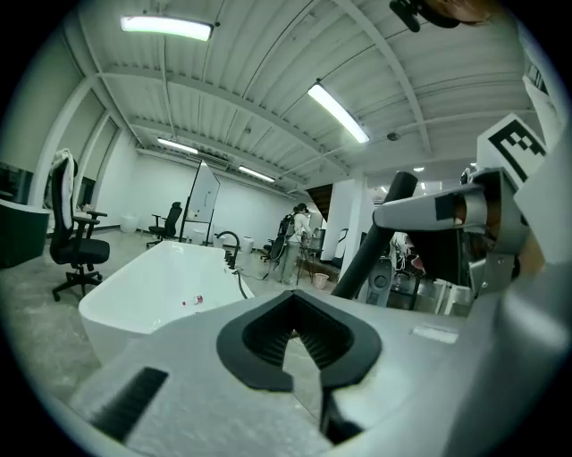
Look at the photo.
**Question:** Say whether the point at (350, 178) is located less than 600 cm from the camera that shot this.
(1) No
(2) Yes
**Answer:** (2)

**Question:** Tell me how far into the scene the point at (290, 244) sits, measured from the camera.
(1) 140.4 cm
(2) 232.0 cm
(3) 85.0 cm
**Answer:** (2)

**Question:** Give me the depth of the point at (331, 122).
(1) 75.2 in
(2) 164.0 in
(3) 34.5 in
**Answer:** (1)

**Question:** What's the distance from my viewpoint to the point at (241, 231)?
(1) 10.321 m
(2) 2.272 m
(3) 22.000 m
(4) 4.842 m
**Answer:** (4)

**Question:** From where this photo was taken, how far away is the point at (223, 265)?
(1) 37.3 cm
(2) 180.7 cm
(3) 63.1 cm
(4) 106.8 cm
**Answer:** (4)

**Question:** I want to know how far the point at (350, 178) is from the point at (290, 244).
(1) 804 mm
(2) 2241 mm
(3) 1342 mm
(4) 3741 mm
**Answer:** (2)

